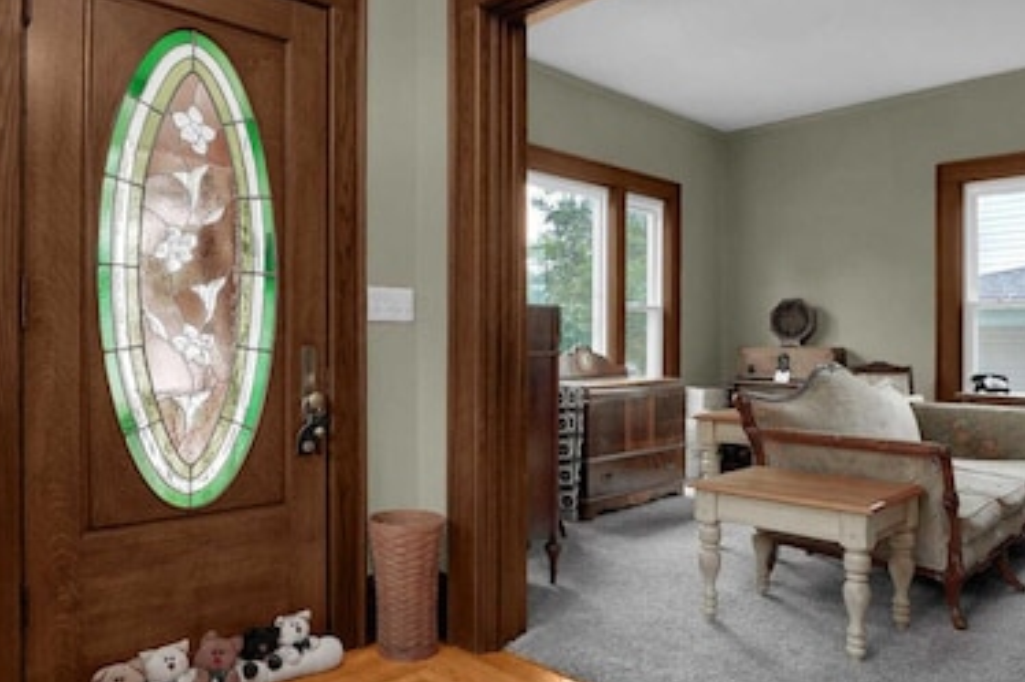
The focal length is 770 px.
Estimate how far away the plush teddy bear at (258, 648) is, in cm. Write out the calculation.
Edges: (252, 627), (252, 678)
Real size ≈ 16.2 cm
Apparent size = 678 − 627 = 51 px
Depth = focal length × real size / apparent size = 770 × 16.2 / 51 = 244.6 cm
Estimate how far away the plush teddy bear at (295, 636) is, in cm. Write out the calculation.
Edges: (295, 611), (295, 663)
Real size ≈ 17.0 cm
Apparent size = 663 − 611 = 52 px
Depth = focal length × real size / apparent size = 770 × 17.0 / 52 = 251.7 cm
